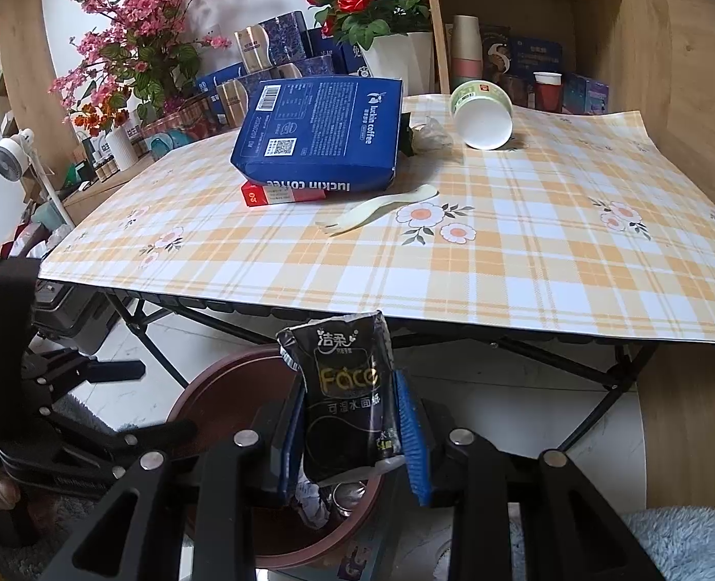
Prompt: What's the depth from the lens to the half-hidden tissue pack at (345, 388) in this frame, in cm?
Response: Roughly 11.1 centimetres from the viewpoint.

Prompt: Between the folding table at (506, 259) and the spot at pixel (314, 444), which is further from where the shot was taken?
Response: The folding table at (506, 259) is farther.

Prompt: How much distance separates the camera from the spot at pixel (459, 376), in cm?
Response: Roughly 66.4 centimetres.

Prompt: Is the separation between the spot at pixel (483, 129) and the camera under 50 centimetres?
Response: Yep.

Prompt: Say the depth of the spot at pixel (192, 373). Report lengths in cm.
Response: 78.3 centimetres, roughly.

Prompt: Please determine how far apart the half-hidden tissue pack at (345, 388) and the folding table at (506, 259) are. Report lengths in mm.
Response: I'd say 147 millimetres.

